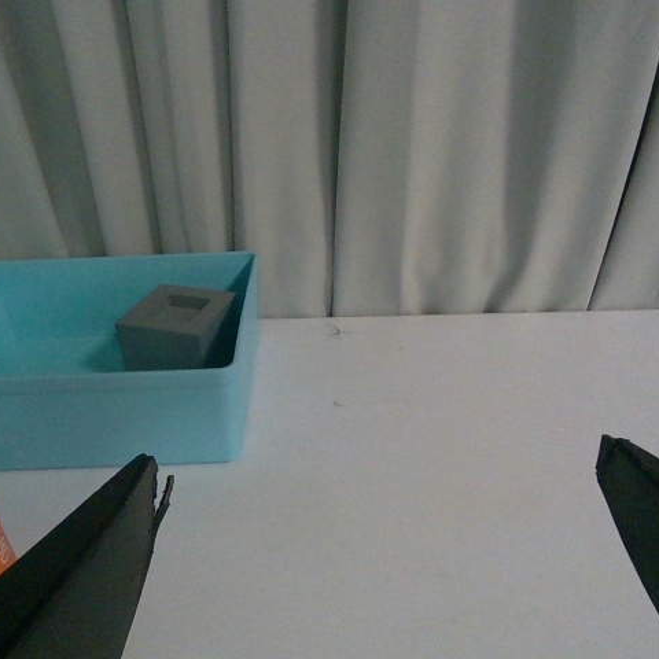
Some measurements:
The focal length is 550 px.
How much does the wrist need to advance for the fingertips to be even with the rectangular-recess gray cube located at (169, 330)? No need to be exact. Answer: 36 cm from the fingertips.
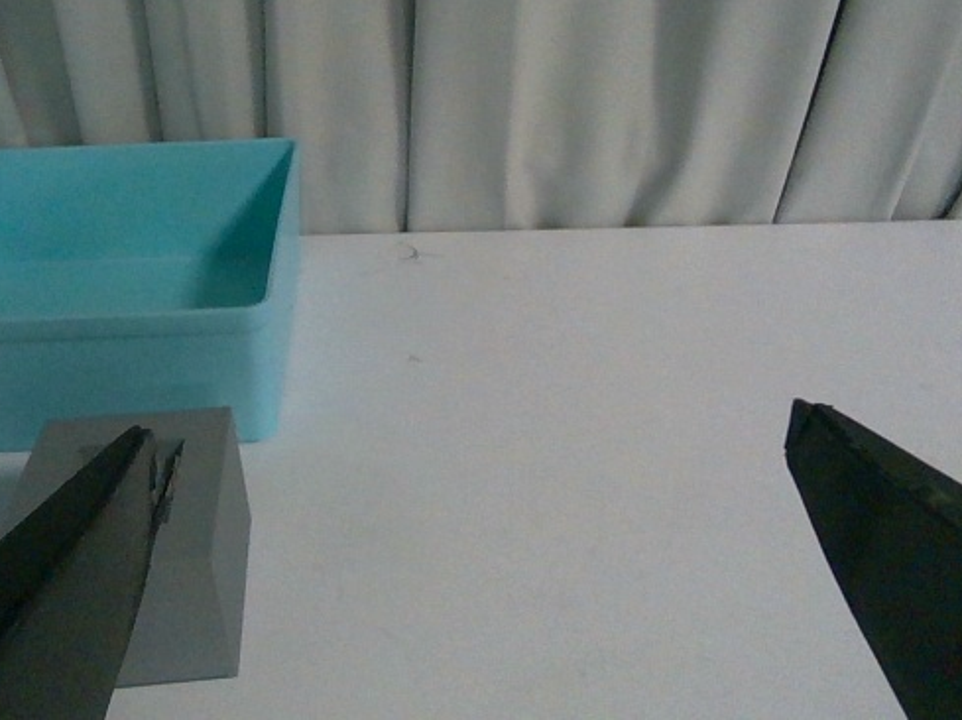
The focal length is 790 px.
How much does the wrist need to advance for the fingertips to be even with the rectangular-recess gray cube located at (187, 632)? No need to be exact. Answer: 13 cm from the fingertips.
